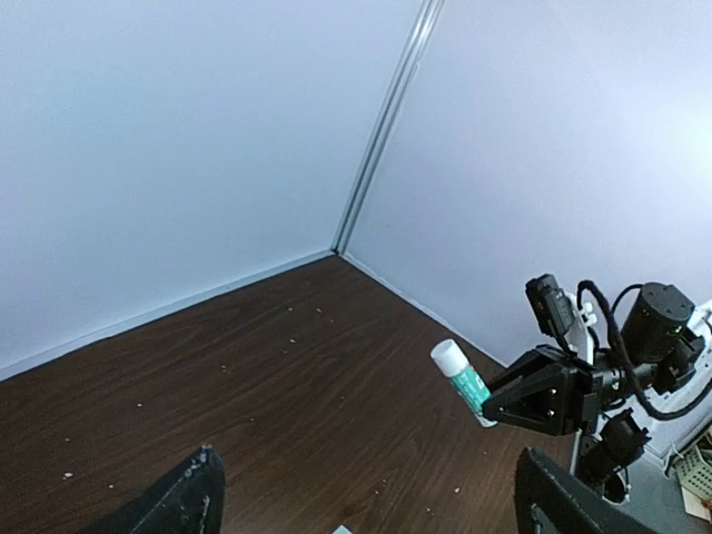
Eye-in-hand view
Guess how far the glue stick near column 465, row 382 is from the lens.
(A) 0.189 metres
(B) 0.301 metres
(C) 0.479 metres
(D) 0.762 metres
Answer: B
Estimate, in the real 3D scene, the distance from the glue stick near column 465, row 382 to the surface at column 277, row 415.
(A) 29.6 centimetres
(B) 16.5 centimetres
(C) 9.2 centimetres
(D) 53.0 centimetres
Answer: A
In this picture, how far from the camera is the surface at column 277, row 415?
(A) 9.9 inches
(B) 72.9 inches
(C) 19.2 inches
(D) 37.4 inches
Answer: C
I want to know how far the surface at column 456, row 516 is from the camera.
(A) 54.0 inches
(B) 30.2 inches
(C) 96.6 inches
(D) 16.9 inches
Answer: D
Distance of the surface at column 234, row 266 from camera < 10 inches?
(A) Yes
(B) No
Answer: B
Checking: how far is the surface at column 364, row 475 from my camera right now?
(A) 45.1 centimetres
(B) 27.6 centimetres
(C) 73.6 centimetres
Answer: A
